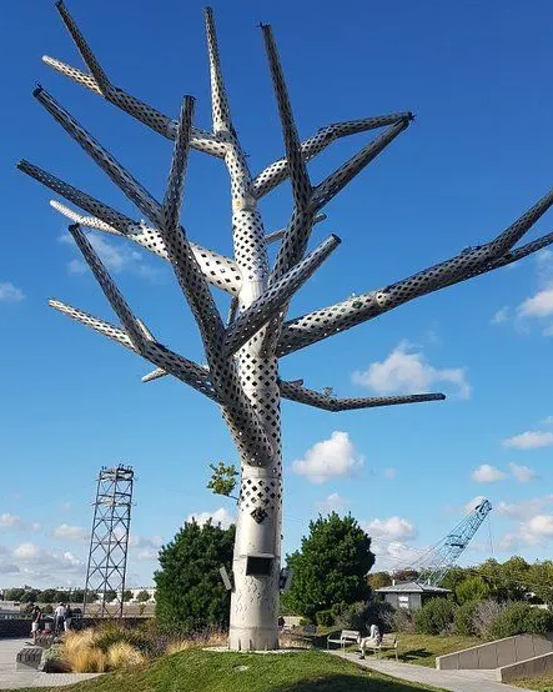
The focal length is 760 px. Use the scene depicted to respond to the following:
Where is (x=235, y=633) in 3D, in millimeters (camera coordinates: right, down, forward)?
(-749, 5222, 13696)

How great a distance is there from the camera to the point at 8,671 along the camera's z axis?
59.4ft

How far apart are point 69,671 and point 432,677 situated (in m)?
8.08

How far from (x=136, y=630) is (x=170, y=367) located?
936cm

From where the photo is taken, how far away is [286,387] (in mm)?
16995

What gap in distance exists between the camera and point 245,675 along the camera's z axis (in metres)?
10.9

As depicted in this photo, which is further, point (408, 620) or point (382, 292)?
point (408, 620)

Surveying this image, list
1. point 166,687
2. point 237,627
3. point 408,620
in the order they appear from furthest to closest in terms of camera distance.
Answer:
point 408,620
point 237,627
point 166,687

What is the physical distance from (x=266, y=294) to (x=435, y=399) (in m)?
6.60

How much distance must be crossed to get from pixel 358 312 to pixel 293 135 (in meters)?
3.85

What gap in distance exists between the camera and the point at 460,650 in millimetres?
21318

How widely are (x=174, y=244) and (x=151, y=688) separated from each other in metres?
6.80

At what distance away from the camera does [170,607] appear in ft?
66.9

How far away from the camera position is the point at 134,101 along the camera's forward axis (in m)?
17.2

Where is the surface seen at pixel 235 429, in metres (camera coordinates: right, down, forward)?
(-0.74, 1.49, 13.60)

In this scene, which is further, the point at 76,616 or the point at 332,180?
the point at 76,616

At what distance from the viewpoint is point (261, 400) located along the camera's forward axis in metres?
14.8

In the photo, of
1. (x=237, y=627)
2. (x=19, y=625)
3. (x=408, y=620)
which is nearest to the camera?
(x=237, y=627)

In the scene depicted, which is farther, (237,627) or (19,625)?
(19,625)

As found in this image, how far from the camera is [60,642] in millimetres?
18652

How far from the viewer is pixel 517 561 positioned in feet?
222

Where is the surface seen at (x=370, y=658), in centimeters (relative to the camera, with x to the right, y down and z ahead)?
(274, 916, 2215)

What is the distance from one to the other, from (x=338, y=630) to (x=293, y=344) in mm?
18417
